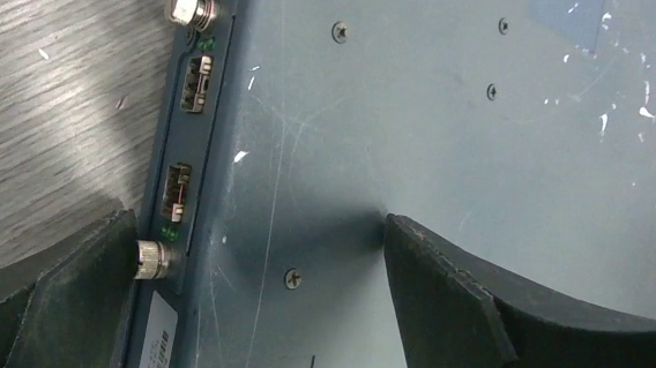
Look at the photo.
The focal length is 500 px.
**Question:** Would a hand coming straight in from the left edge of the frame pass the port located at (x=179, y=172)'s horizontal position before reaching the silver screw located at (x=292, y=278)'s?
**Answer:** yes

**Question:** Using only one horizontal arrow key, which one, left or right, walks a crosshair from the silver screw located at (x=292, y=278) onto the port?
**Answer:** left

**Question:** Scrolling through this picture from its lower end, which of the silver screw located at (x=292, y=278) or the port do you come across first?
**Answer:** the silver screw

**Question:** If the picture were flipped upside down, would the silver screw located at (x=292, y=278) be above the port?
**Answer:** yes

